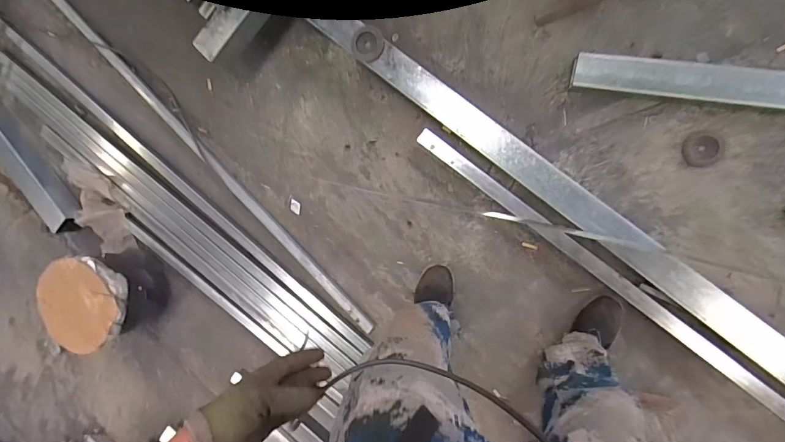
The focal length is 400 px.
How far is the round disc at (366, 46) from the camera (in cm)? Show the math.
Edge pixels: (368, 24), (368, 63)
True size: about 9.9 cm
Size in pixels = 63 - 24 = 39 px
Distance = focal length * true size / size in pixels = 400 * 9.9 / 39 = 101.5 cm
